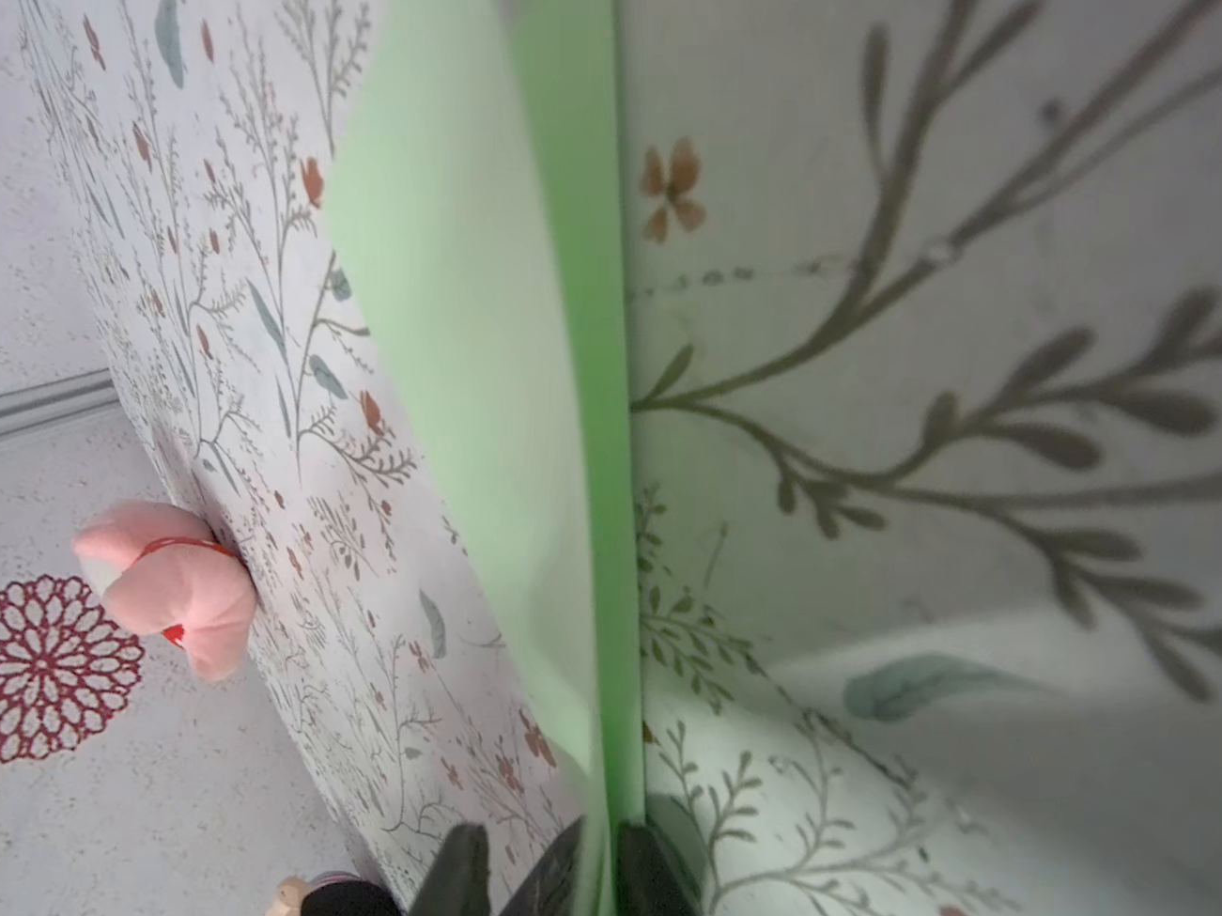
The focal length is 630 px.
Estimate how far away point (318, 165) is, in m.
0.14
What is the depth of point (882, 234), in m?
0.06
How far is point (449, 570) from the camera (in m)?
0.17
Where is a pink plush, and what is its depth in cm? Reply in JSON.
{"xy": [173, 582], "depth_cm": 39.9}
